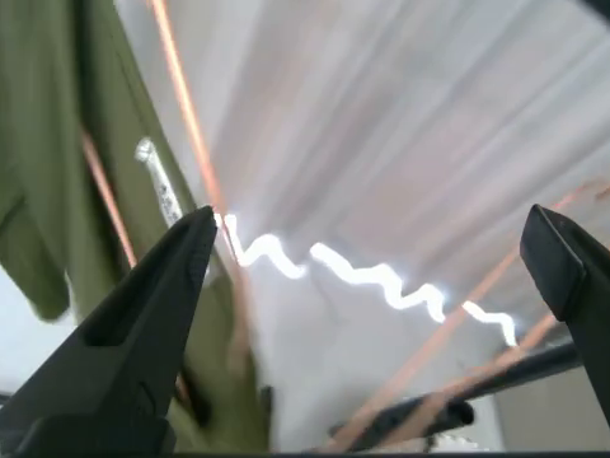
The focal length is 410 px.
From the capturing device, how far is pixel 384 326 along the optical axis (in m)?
1.38

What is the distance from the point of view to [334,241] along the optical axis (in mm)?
1326

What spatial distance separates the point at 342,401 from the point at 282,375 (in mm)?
195

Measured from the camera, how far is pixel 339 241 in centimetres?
132.5

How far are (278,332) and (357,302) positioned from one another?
12.26 inches

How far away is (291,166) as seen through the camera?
1.07m

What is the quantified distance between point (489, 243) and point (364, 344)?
19.90 inches

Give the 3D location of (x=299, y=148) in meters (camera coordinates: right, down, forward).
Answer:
(-0.012, -0.199, 1.022)

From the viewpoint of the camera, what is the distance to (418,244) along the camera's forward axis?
130.5 centimetres

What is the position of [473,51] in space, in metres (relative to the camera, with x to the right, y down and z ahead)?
(0.329, -0.347, 0.781)

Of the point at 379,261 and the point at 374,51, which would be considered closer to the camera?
the point at 374,51

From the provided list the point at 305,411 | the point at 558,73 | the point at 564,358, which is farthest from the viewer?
the point at 305,411

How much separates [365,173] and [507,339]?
3.414 ft

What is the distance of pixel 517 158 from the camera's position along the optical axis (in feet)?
3.23

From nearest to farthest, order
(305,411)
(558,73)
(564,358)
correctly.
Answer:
(564,358)
(558,73)
(305,411)

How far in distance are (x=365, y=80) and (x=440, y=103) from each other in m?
0.17

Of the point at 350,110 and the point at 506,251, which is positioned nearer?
the point at 350,110

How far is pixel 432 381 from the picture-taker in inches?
53.20

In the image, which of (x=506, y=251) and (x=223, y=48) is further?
(x=506, y=251)

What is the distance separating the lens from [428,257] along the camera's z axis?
4.407 feet

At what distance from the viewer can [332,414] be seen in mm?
1153

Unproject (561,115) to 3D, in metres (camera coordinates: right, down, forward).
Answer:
(0.570, -0.254, 0.872)

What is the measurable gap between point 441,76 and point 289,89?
323 mm
